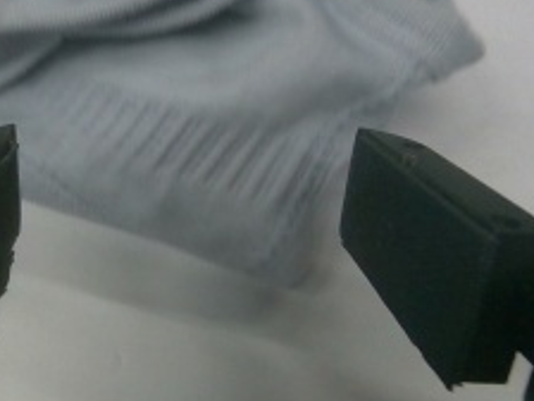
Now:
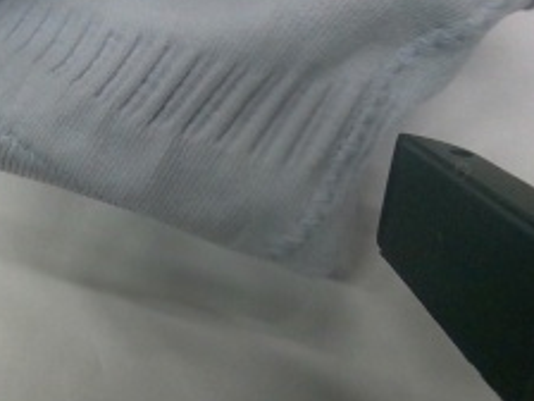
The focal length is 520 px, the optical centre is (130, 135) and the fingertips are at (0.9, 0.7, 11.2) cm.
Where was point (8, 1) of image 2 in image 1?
[50, 78]
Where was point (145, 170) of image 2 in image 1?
[153, 205]
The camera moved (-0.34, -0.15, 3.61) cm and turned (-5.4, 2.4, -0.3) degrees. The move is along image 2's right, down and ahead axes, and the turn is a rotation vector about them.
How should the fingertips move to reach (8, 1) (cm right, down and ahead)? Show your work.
Same point in image 1: (50, 78)
Lens distortion: small
Corrected for the turn = (50, 78) rotated by (5.4, -2.4, 0.3) degrees = (27, 27)
Parallax in y = 27 - 1 = 26 px
Pixels from centre = 27 - 135 = -108 px
Depth = (focal length * move down - pixels from centre * move ahead) / parallax = (520 * (-0.15) - (-108) * 3.61) / 26 = (-78 - (-389.88)) / 26 = 311.88 / 26 = 12.0 cm
Right of the camera = (x - centre x) * depth / focal length = (8 - 130) * 12.0 / 520 = -2.8 cm
Down from the camera = (y - centre y) * depth / focal length = (1 - 135) * 12.0 / 520 = -3.1 cm
From the fingertips = (right, down, depth) - fingertips = (-2.8, -3.1, 12.0) - (0.9, 0.7, 11.2) = (-3.7, -3.8, 0.8) cm
Would the fingertips close on that exact spot? no
